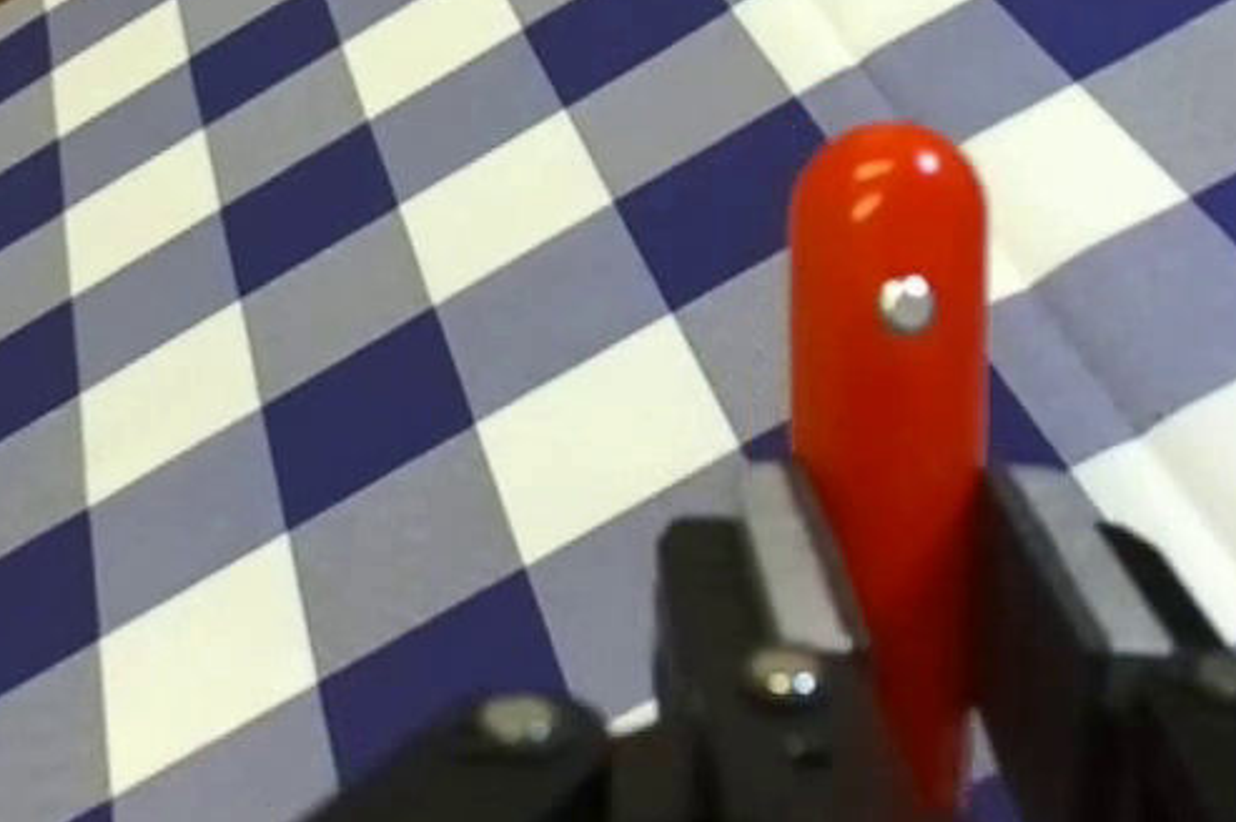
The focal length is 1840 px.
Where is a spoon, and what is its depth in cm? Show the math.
Location: (893, 337)
Edge pixels: (801, 466), (984, 466)
Span in the image = 984 − 801 = 183 px
True span ≈ 1.6 cm
Depth = focal length × true span / span in the image = 1840 × 1.6 / 183 = 16.1 cm
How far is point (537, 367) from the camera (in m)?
0.36
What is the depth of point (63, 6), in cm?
58.6
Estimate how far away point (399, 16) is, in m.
0.48
